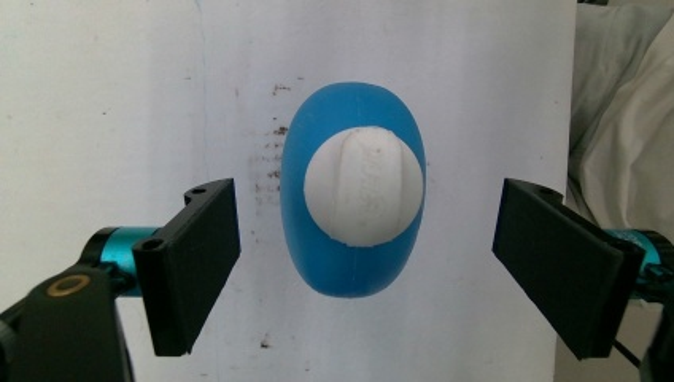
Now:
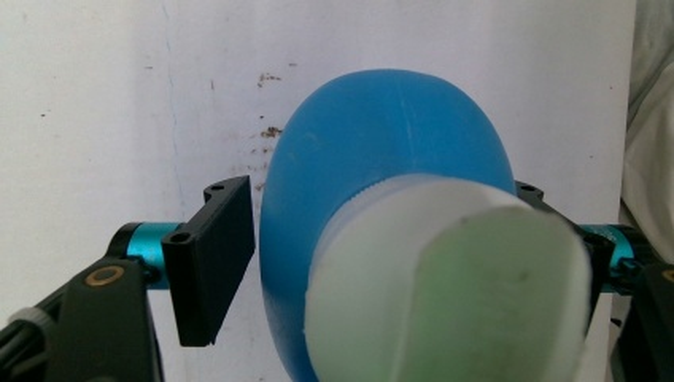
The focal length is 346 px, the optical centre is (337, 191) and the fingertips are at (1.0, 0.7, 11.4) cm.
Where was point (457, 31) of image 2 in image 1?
[432, 55]
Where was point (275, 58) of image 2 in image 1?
[287, 72]
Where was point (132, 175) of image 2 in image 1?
[171, 162]
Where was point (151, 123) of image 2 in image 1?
[188, 121]
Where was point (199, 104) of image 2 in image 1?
[226, 107]
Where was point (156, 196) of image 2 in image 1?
[188, 179]
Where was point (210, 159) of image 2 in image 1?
[233, 151]
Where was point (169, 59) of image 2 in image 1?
[204, 72]
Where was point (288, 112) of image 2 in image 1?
[293, 114]
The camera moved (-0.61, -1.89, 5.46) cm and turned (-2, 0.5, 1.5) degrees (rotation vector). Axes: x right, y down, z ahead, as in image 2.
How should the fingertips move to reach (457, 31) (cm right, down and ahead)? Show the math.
Match in image 1: (432, 55)
Lens distortion: small
Corrected for the turn = (432, 55) rotated by (2, -0.5, -1.5) degrees = (426, 39)
Parallax in x = 426 - 457 = -31 px
Pixels from centre = 426 - 337 = 89 px
Depth = (focal length * move right - pixels from centre * move ahead) / parallax = (346 * (-0.61) - 89 * 5.46) / (-31) = (-211.06 - 485.94) / (-31) = -697 / (-31) = 22.5 cm
Right of the camera = (x - centre x) * depth / focal length = (457 - 337) * 22.5 / 346 = 7.8 cm
Down from the camera = (y - centre y) * depth / focal length = (31 - 191) * 22.5 / 346 = -10.4 cm
From the fingertips = (right, down, depth) - fingertips = (7.8, -10.4, 22.5) - (1.0, 0.7, 11.4) = (6.8, -11.1, 11.1) cm
If I closed now, would that point be between the fingertips? no
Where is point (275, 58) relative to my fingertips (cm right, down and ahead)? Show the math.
Match in image 1: (287, 72)
Lens distortion: small
Corrected for the turn = (287, 72) rotated by (2, -0.5, -1.5) degrees = (280, 60)
Parallax in x = 280 - 275 = 5 px, too small to triangulate
Depth by eye ≈ 21.5 cm
Right of the camera = (x - centre x) * depth / focal length = (275 - 337) * 21.5 / 346 = -3.9 cm
Down from the camera = (y - centre y) * depth / focal length = (58 - 191) * 21.5 / 346 = -8.3 cm
From the fingertips = (right, down, depth) - fingertips = (-3.9, -8.3, 21.5) - (1.0, 0.7, 11.4) = (-4.9, -9.0, 10.1) cm
If I closed now, would that point be between the fingertips? no
